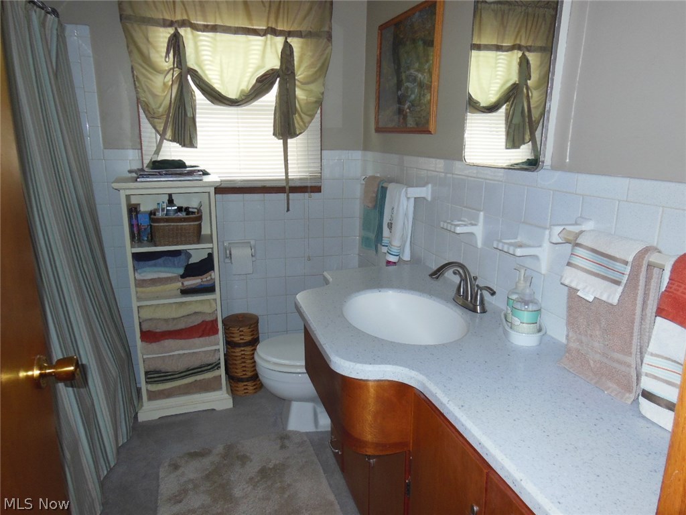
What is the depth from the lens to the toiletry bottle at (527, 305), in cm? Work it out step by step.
Edge pixels: (528, 282), (531, 335)
Physical span across the view ~ 13.8 cm
Span in the image = sqrt((531 - 528)**2 + (335 - 282)**2) = 53 px
Focal length ~ 500 px
Distance from the camera = focal length * physical span / span in the image = 500 * 13.8 / 53 = 130.2 cm
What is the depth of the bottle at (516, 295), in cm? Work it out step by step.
Edge pixels: (525, 268), (507, 323)
Physical span across the view ~ 16.1 cm
Span in the image = sqrt((525 - 507)**2 + (323 - 268)**2) = 58 px
Distance from the camera = focal length * physical span / span in the image = 500 * 16.1 / 58 = 138.8 cm
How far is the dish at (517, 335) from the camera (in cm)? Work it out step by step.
Edge pixels: (502, 322), (545, 333)
Physical span across the view ~ 12.3 cm
Span in the image = sqrt((545 - 502)**2 + (333 - 322)**2) = 44 px
Distance from the camera = focal length * physical span / span in the image = 500 * 12.3 / 44 = 139.8 cm
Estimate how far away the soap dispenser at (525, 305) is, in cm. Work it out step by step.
Edge pixels: (528, 282), (531, 335)
Physical span across the view ~ 13.8 cm
Span in the image = sqrt((531 - 528)**2 + (335 - 282)**2) = 53 px
Distance from the camera = focal length * physical span / span in the image = 500 * 13.8 / 53 = 130.2 cm
